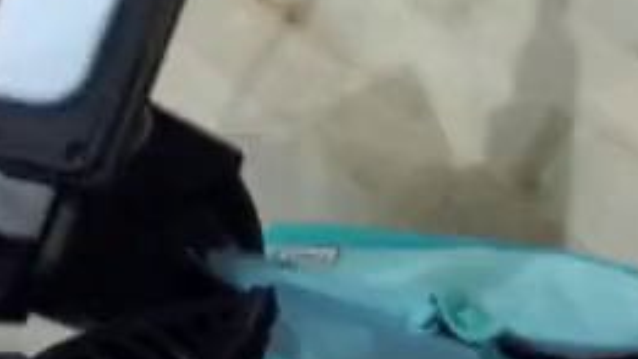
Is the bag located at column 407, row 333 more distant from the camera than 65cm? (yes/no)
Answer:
no
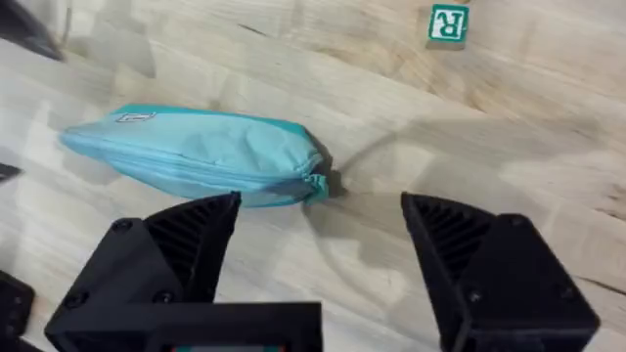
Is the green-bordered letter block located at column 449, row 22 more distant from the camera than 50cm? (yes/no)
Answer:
no
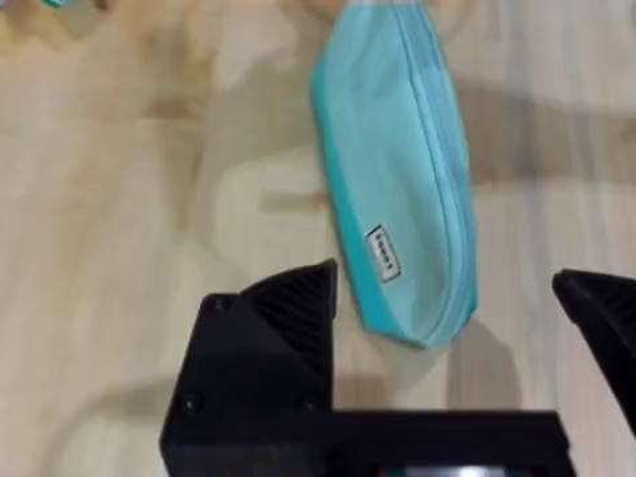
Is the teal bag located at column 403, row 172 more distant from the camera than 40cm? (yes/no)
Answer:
no
